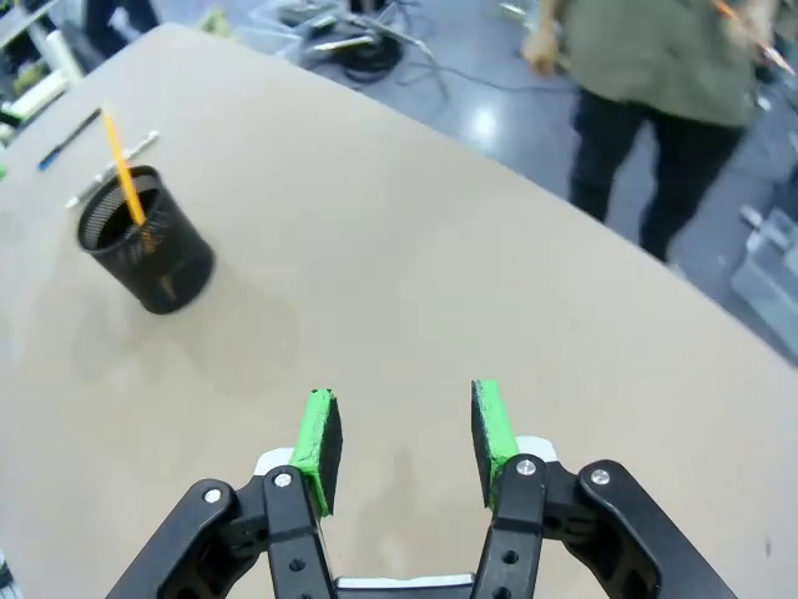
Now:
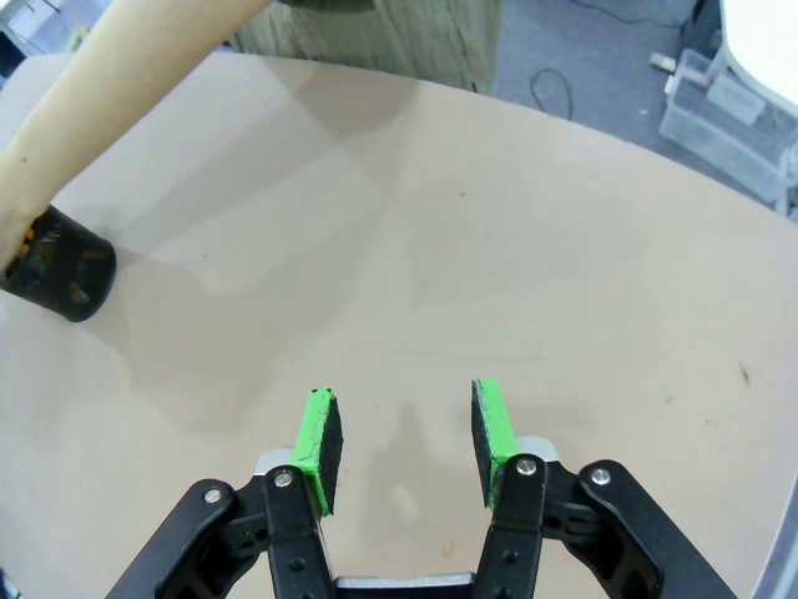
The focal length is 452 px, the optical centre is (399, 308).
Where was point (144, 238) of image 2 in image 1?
[248, 258]
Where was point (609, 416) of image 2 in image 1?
hidden
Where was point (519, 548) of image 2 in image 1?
on the gripper
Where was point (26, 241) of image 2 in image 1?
[135, 222]
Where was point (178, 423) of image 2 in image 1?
[233, 453]
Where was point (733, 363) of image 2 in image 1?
[758, 540]
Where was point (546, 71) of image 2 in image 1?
[641, 197]
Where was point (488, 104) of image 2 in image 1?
[614, 242]
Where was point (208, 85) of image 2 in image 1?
[350, 128]
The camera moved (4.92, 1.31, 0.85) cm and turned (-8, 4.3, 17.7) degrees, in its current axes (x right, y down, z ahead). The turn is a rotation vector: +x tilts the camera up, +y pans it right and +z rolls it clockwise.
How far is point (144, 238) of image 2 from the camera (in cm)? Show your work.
Same point in image 1: (248, 258)
Lens distortion: too large to triangulate
Depth by eye ≈ 34.0 cm
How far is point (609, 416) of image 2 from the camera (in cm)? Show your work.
Same point in image 1: hidden, so can't triangulate
Depth by eye ≈ 25.1 cm
